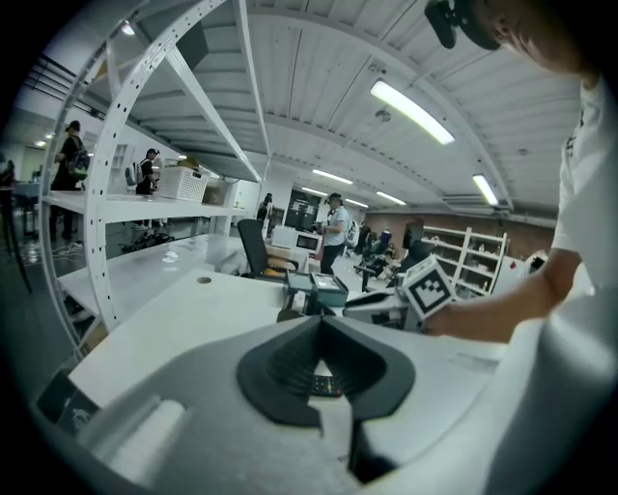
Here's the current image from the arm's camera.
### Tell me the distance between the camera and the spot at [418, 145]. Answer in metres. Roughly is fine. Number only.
2.0

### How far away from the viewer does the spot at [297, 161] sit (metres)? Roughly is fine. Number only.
4.2

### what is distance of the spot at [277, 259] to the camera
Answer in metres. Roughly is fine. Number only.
1.5

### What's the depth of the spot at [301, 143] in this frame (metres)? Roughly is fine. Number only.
3.1

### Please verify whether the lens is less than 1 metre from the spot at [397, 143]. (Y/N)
N

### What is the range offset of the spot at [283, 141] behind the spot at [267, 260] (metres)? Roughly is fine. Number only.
1.8

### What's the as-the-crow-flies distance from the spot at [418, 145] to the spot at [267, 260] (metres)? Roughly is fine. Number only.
3.1

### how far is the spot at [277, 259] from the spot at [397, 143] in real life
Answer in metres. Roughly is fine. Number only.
2.9

